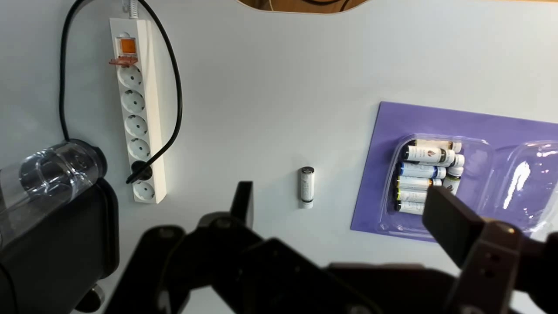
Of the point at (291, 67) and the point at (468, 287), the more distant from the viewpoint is the point at (291, 67).
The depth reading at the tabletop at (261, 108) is 55.2 centimeters.
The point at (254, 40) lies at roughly 51.2 centimeters from the camera.
